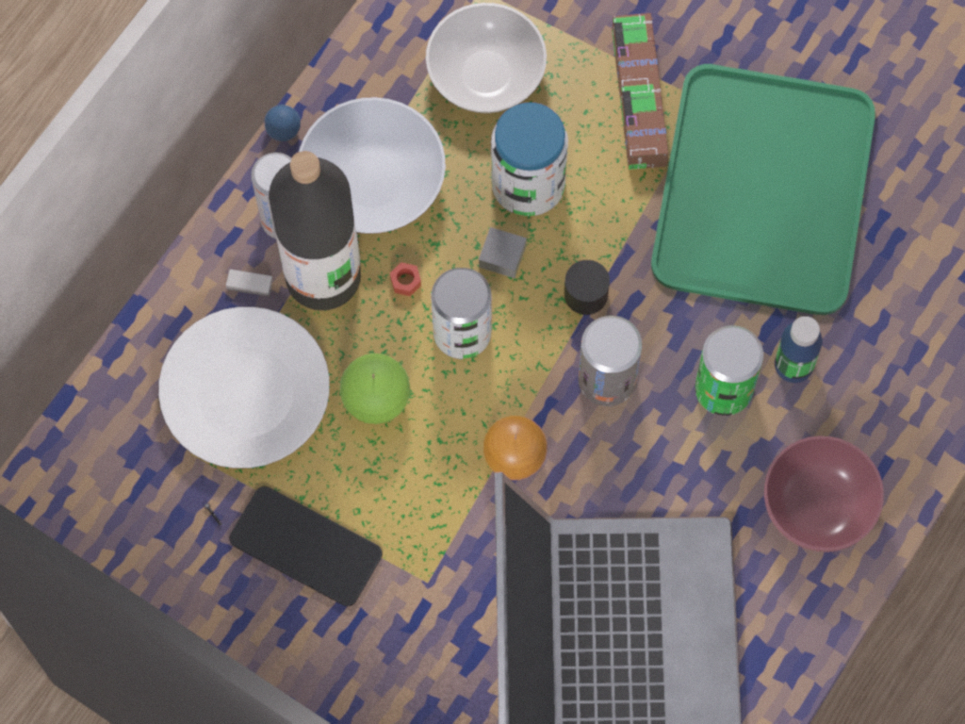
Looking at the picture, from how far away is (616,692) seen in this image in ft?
9.13

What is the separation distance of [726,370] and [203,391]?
593 mm

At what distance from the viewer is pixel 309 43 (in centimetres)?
332.6

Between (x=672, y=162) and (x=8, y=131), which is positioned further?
(x=8, y=131)

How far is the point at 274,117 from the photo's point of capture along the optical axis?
2.98 m

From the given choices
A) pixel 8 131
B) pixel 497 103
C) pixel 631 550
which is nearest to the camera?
pixel 631 550

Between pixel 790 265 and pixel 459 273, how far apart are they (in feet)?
1.32

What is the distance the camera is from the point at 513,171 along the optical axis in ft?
9.43

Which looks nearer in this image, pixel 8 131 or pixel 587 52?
pixel 587 52

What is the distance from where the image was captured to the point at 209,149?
3.21 m

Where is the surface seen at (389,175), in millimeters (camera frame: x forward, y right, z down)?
(2999, -108, -217)

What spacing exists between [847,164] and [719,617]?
0.57 metres

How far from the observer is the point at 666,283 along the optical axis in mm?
2946

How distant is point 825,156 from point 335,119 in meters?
0.57

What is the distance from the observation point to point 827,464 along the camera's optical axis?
2.87m

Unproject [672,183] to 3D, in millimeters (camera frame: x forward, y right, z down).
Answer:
(2996, 221, -208)

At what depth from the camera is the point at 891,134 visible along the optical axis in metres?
3.02
